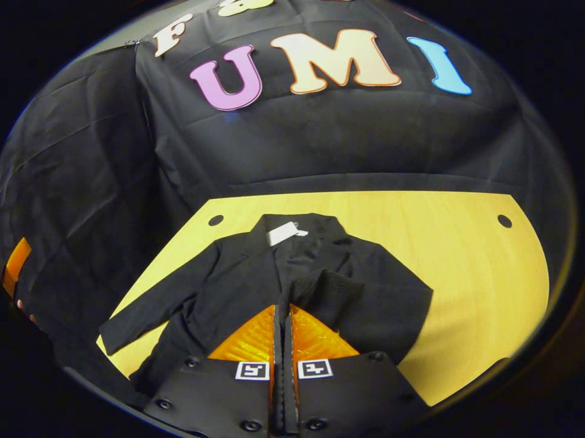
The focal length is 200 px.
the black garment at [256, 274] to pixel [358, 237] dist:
22.3 centimeters
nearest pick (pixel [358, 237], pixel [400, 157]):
pixel [358, 237]
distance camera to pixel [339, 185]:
73.7 centimeters
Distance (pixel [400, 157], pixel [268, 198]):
48.0 centimeters
